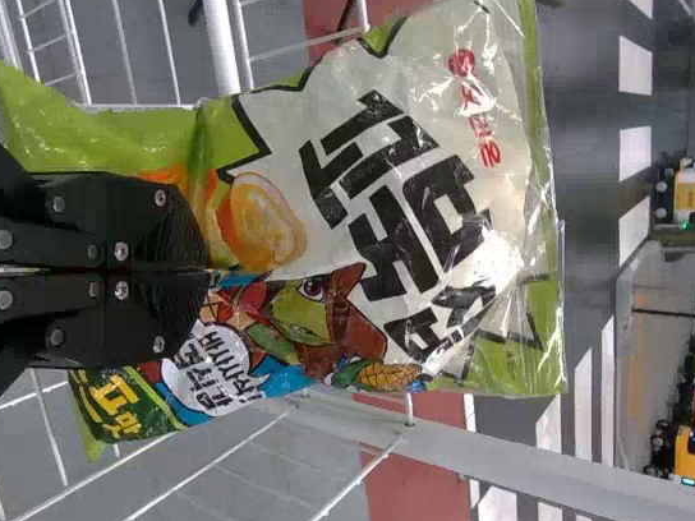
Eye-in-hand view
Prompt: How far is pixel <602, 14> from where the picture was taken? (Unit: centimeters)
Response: About 435.4 centimeters

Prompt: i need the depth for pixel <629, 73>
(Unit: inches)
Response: About 202.4 inches

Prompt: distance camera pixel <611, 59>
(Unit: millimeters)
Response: About 4583 millimeters

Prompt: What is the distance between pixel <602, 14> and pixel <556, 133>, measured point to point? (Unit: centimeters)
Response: About 166.9 centimeters

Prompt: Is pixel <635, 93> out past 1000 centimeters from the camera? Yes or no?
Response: No

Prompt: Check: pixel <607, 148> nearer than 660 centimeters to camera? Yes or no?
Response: Yes

